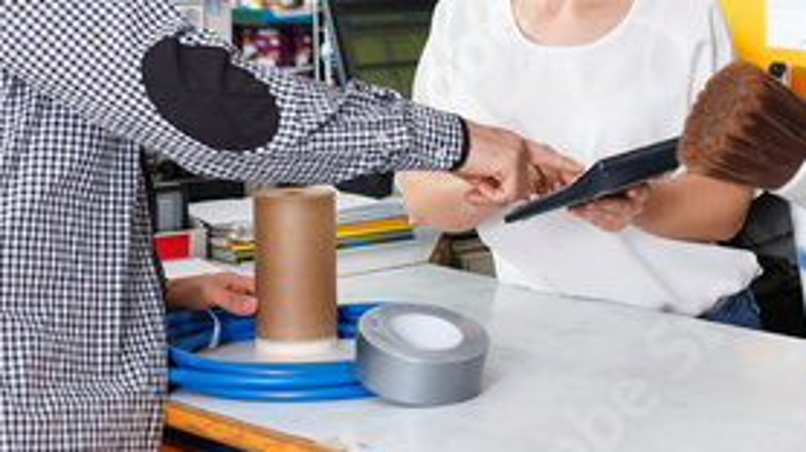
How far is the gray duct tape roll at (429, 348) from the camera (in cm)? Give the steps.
Opposite edges: (354, 356), (487, 356)
Physical span ≈ 15.0 cm
Apparent span = 487 − 354 = 133 px
Focal length ≈ 1620 px
Distance = focal length × physical span ÷ apparent span = 1620 × 15.0 ÷ 133 = 182.7 cm
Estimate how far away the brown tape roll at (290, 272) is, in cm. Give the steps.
Opposite edges: (293, 187), (297, 360)
Physical span ≈ 21.1 cm
Apparent span = √((297 − 293)² + (360 − 187)²) = 173 px
Distance = focal length × physical span ÷ apparent span = 1620 × 21.1 ÷ 173 = 197.6 cm
